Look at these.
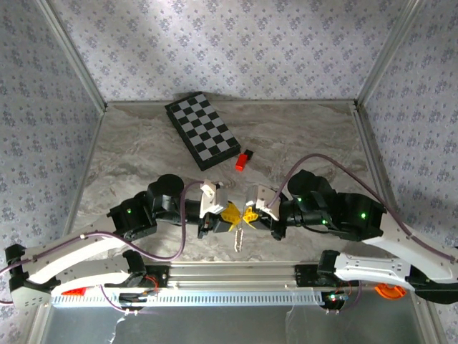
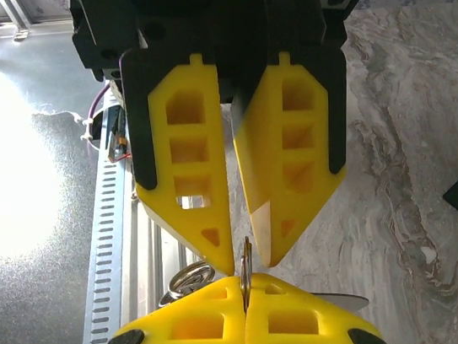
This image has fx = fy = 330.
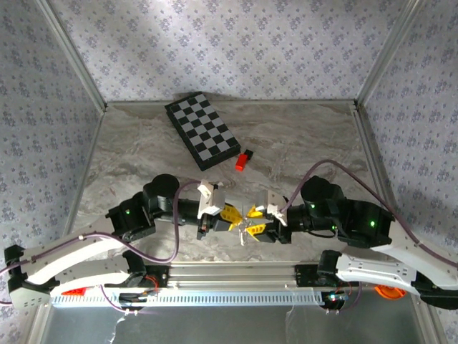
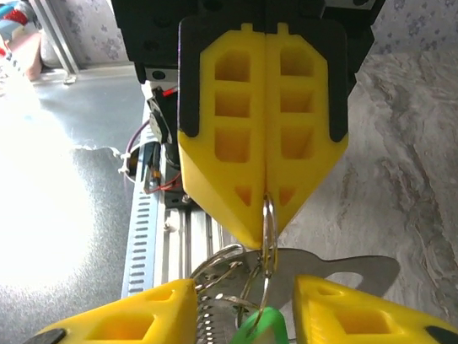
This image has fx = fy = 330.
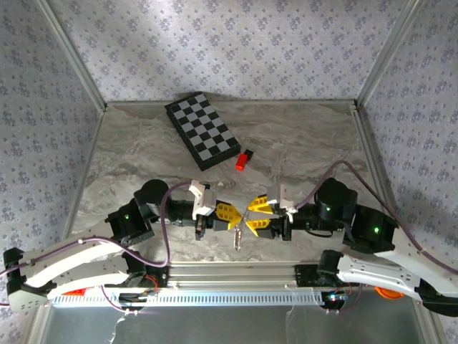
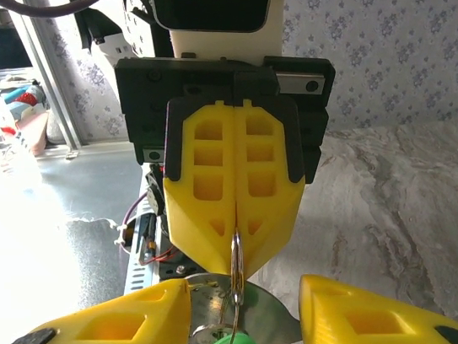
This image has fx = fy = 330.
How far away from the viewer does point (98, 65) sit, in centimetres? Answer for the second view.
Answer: 12.3 centimeters.
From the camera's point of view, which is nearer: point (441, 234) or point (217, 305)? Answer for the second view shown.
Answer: Point (217, 305).
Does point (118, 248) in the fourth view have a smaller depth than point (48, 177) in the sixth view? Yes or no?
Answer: Yes.
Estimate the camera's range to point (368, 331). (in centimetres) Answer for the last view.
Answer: 7.3 centimeters.
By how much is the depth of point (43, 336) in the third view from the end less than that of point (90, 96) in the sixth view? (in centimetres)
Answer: 67.1 centimeters.
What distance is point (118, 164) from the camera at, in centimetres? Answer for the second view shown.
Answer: 48.5 centimeters.
